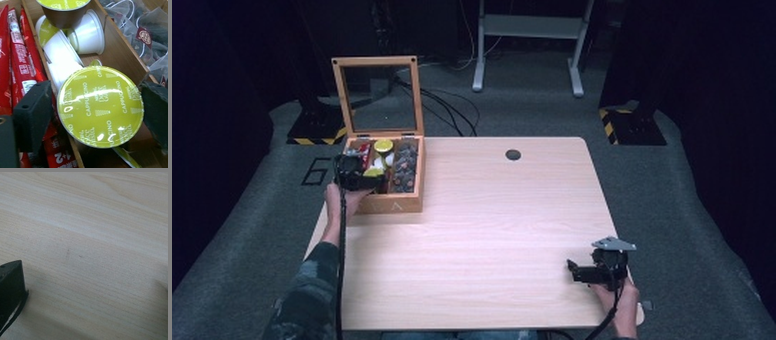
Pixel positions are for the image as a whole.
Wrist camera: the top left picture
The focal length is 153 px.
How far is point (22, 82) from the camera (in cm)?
11.3
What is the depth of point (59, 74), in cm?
13.7
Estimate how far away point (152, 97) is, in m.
0.080
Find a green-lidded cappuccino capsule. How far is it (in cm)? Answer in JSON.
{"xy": [100, 106], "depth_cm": 8.3}
